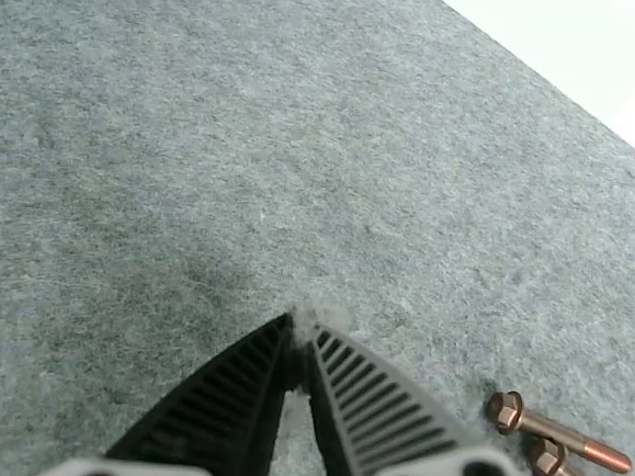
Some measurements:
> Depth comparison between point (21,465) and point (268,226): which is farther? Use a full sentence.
Between point (21,465) and point (268,226), the greater distance from the camera belongs to point (268,226).
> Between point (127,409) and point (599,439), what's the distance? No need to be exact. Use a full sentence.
A straight line from point (127,409) to point (599,439) would be 22 centimetres long.
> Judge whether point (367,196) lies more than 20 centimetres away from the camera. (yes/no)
yes
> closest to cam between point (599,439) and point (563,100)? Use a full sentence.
Of point (599,439) and point (563,100), nearest the camera position is point (599,439).
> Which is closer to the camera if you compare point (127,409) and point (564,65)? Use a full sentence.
Looking at point (127,409) and point (564,65), what sits nearer the lens is point (127,409).
